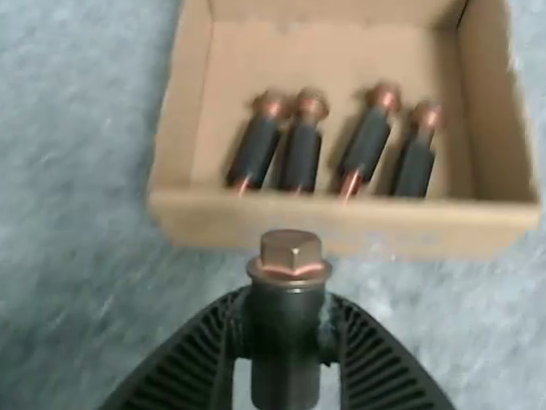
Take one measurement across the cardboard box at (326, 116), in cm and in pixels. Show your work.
Physical span: about 15.8 cm
Opposite edges: (161, 116), (523, 116)
Apparent span = 523 - 161 = 362 px
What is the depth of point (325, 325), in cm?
10.9
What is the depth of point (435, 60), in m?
0.27
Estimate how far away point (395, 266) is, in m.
0.22
